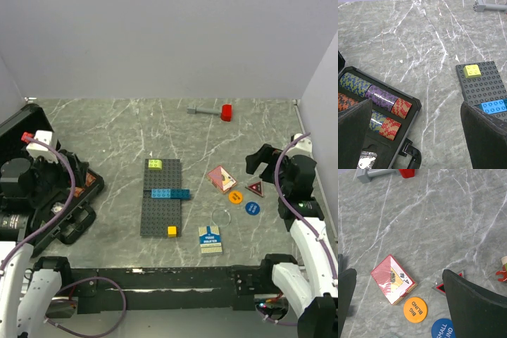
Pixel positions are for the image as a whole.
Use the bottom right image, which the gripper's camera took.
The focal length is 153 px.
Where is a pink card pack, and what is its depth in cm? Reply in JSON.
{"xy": [393, 279], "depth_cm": 32.0}
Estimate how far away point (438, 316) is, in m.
0.286
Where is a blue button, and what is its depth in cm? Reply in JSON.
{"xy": [443, 329], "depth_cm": 27.4}
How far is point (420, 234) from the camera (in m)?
0.353
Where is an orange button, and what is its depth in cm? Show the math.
Location: (415, 309)
Opposite edges: (415, 297), (415, 323)
Apparent size = 323 − 297 = 26 px
Physical size ≈ 4.9 cm
Distance = focal length × physical size ÷ apparent size = 153 × 4.9 ÷ 26 = 28.8 cm
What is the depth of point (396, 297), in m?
0.306
